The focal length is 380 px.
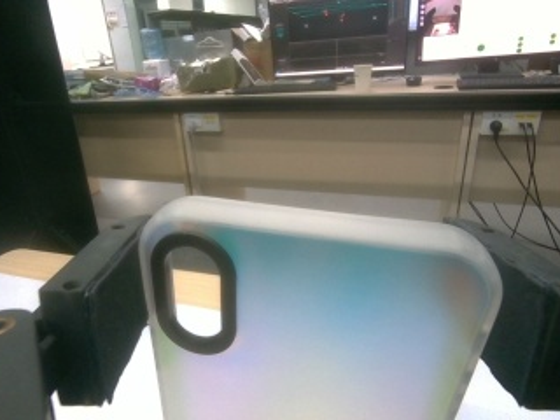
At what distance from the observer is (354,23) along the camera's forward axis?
1668 mm

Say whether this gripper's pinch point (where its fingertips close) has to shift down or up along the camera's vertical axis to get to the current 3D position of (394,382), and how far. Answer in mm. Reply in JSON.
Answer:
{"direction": "down", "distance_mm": 31}

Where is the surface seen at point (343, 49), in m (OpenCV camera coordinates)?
(0.285, -0.721, 1.725)

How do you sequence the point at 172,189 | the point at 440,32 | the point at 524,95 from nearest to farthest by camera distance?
the point at 524,95, the point at 440,32, the point at 172,189

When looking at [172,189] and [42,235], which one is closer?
[42,235]

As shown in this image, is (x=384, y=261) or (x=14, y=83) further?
(x=14, y=83)

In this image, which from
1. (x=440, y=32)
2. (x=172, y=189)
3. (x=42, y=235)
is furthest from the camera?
(x=172, y=189)

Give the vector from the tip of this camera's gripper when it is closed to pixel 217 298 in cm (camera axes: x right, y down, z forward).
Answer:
(-8.7, 11.2, 39.3)

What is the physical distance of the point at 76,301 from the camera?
0.07m

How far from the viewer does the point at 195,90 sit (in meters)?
1.67

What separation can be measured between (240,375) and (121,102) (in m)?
1.79

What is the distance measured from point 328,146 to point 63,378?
5.058 ft

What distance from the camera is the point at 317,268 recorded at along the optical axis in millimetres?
74

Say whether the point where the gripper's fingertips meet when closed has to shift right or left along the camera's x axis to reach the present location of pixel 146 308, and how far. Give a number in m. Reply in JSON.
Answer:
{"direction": "left", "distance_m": 0.036}

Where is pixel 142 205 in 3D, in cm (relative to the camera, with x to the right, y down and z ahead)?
(-88.7, -2.8, 241.0)

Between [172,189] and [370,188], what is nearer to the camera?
[370,188]

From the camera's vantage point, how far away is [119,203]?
246.1 centimetres

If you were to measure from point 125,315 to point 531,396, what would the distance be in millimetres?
86

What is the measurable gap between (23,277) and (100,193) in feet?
7.58

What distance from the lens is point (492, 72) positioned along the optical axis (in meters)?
1.63

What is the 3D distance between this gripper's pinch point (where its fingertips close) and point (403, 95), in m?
1.38

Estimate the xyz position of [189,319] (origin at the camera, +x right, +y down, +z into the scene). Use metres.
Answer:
(-0.106, 0.128, 0.441)

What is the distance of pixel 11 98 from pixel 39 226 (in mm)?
483

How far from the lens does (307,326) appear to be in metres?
0.08

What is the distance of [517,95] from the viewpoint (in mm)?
1259

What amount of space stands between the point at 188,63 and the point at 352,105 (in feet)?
2.56

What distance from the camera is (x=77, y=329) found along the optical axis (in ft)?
0.23
